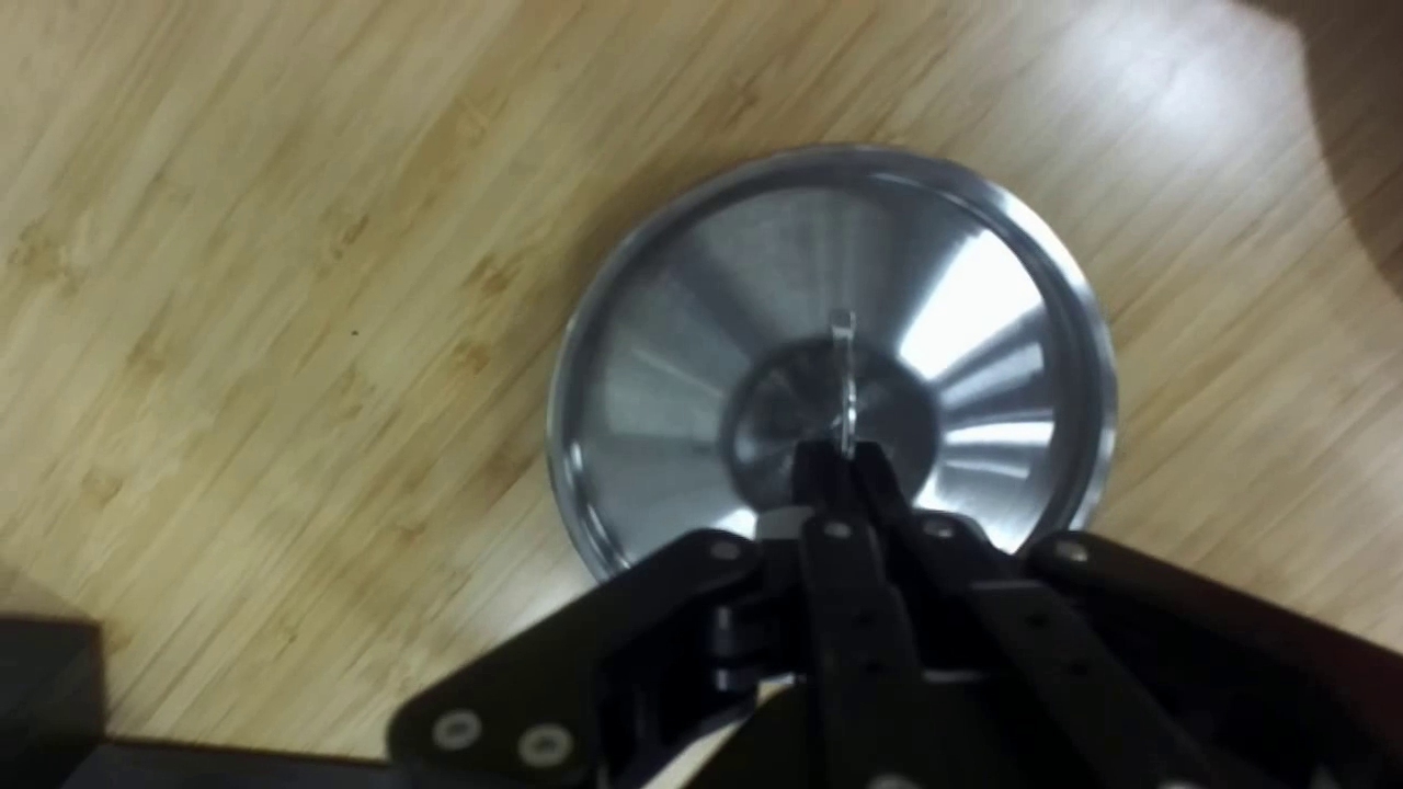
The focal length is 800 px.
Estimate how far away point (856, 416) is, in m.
0.17
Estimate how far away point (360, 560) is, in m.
0.20
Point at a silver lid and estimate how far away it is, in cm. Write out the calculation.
Location: (845, 275)
Endpoints: (555, 371), (1108, 337)
Size in pixels = sqrt((1108 - 555)^2 + (371 - 337)^2) = 554 px
Real size ≈ 11.6 cm
Depth = focal length * real size / size in pixels = 800 * 11.6 / 554 = 16.8 cm
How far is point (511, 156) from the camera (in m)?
0.17
